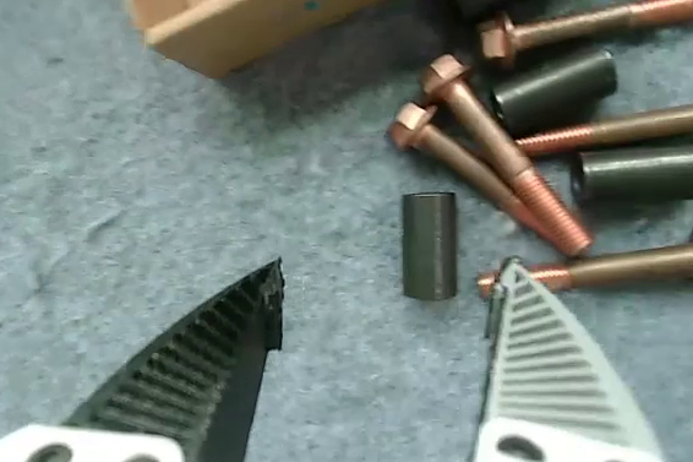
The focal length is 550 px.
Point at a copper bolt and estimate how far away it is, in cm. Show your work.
Pixel: (442, 82)
Edges: (432, 64), (572, 254)
Apparent size = sqrt((572 - 432)**2 + (254 - 64)**2) = 236 px
Physical size ~ 7.4 cm
Depth = focal length * physical size / apparent size = 550 * 7.4 / 236 = 17.2 cm
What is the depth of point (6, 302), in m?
0.227
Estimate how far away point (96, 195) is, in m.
0.220
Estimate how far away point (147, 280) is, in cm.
21.4
